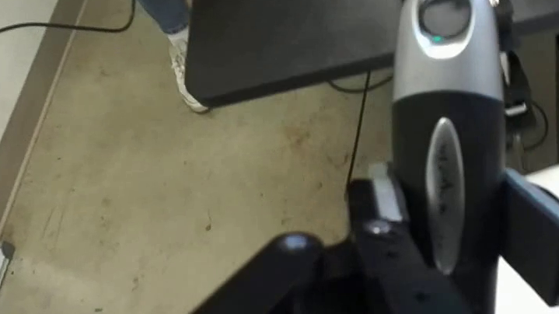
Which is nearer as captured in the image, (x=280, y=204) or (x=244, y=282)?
(x=244, y=282)

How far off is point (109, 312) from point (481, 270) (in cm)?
156.3

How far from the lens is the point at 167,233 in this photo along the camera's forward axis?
160.0 cm

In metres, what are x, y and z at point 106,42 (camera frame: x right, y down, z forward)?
(-0.616, -0.413, 2.112)

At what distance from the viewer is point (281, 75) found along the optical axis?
39.0cm

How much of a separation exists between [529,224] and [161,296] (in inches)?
58.10

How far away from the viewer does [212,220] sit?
154.7cm

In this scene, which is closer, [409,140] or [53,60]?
[409,140]

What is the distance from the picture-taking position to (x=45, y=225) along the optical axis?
1.832m

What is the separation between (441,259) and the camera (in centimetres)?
14.7

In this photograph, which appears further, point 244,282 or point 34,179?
point 34,179

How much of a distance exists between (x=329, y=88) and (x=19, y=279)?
1076 mm

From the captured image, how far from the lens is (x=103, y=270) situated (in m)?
1.650

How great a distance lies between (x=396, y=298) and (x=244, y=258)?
1.385 metres

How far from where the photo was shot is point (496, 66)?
15.1cm

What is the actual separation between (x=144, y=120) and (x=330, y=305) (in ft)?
5.819

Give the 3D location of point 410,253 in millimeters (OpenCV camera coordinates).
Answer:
(26, 19, 112)

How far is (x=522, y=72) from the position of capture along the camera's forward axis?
1.162ft

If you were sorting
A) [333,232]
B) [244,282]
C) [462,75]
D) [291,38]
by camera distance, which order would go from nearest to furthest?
[244,282] → [462,75] → [291,38] → [333,232]

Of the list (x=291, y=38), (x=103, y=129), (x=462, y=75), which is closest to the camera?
(x=462, y=75)

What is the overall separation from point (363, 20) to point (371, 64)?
33 millimetres

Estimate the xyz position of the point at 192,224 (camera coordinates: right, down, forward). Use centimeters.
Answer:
(-23.0, 18.0, 157.2)

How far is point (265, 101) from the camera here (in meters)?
1.640
